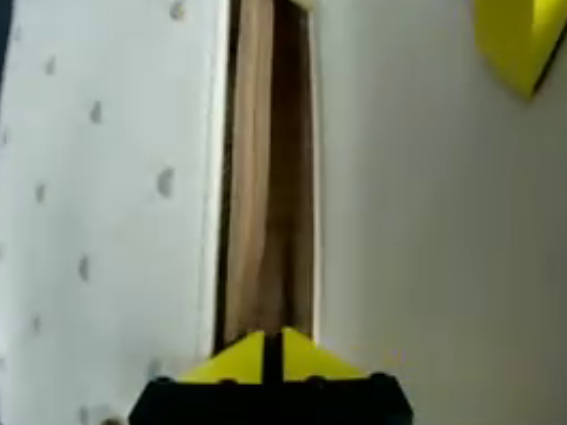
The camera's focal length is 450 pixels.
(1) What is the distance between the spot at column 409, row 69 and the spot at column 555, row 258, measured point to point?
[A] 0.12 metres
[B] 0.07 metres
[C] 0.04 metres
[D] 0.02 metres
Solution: [B] 0.07 metres
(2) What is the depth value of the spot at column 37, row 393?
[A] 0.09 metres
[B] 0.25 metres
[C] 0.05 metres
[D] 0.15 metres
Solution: [D] 0.15 metres
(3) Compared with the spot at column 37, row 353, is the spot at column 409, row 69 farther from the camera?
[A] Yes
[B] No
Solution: [B] No
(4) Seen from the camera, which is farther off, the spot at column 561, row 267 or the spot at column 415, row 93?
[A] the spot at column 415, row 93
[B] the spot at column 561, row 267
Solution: [A] the spot at column 415, row 93
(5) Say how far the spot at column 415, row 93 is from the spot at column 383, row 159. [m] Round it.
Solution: 0.02 metres
